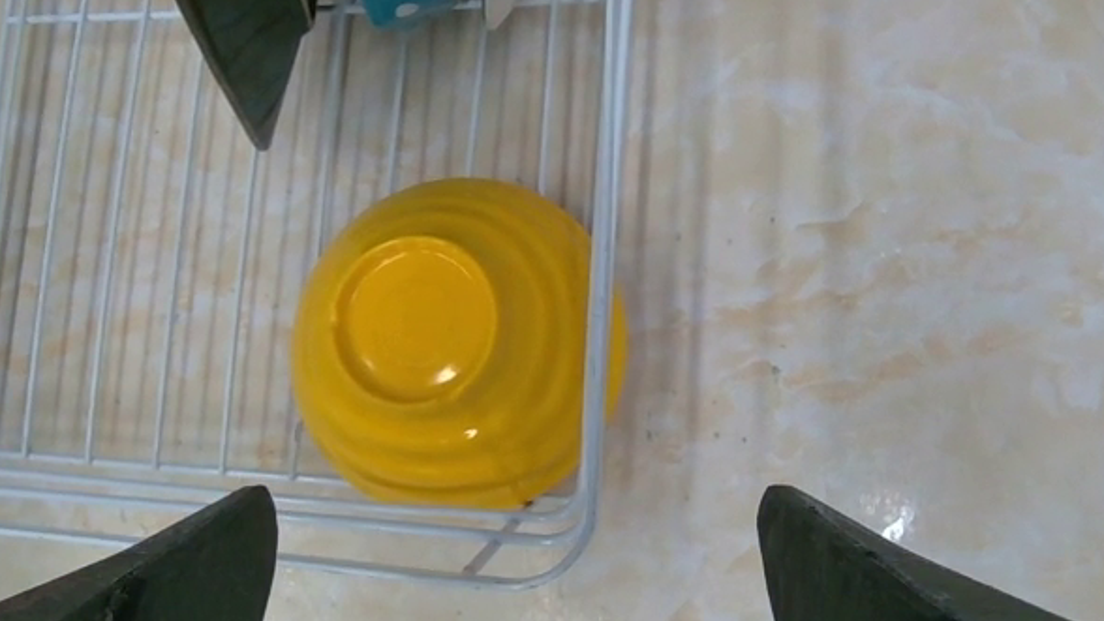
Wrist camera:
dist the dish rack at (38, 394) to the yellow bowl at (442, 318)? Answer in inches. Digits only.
8.9

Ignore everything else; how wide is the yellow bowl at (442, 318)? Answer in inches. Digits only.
3.9

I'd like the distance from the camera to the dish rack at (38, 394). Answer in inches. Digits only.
14.3

